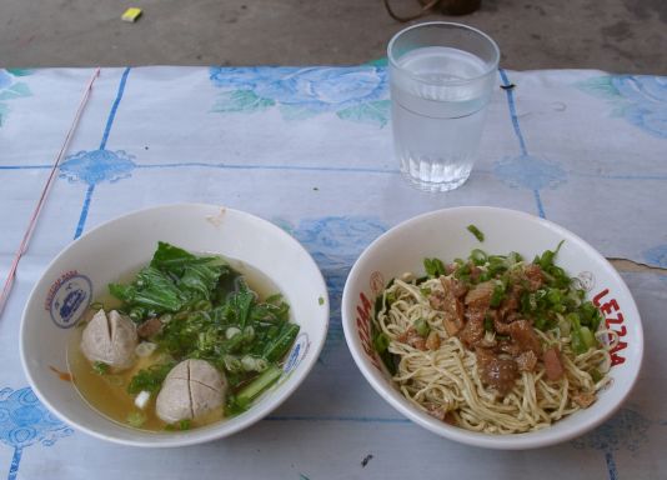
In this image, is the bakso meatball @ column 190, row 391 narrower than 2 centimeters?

no

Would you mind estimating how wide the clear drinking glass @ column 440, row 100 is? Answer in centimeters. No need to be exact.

about 7 centimeters

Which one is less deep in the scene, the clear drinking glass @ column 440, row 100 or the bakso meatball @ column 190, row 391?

the bakso meatball

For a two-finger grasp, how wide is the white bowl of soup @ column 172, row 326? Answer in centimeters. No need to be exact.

about 18 centimeters

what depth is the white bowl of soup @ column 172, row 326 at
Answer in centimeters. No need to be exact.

about 55 centimeters

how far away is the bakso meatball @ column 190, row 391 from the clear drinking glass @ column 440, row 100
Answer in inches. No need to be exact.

about 10 inches

